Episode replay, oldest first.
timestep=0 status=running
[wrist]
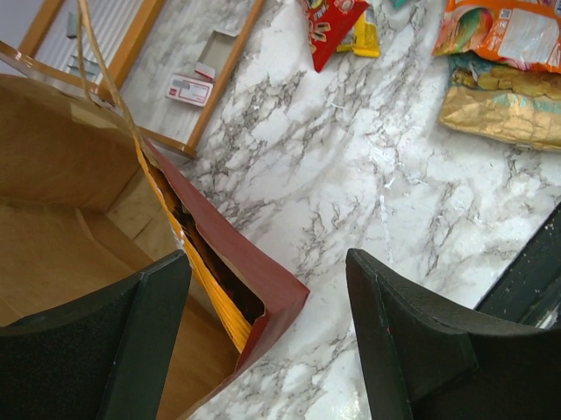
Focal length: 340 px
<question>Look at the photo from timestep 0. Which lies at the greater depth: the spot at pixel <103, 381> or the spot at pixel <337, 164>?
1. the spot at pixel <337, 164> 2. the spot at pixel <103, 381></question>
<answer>1.</answer>
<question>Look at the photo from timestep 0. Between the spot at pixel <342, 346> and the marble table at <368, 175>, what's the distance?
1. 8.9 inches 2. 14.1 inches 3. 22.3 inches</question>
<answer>1.</answer>
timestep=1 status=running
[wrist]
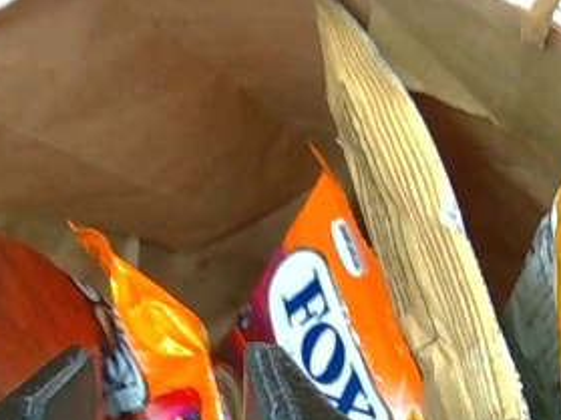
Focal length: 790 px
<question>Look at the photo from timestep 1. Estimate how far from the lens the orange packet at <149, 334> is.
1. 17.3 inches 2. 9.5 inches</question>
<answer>2.</answer>
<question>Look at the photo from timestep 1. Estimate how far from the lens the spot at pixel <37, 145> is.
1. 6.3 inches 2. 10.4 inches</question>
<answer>2.</answer>
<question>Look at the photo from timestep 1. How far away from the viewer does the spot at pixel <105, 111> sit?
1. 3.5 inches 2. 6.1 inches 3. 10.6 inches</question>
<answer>3.</answer>
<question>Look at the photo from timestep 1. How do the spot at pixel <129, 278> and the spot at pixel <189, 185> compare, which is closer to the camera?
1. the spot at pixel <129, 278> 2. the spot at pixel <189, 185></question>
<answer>1.</answer>
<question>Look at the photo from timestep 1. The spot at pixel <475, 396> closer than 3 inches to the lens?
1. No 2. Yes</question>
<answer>1.</answer>
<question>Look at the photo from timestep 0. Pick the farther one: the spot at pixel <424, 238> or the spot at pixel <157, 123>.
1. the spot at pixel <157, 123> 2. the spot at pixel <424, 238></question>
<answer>1.</answer>
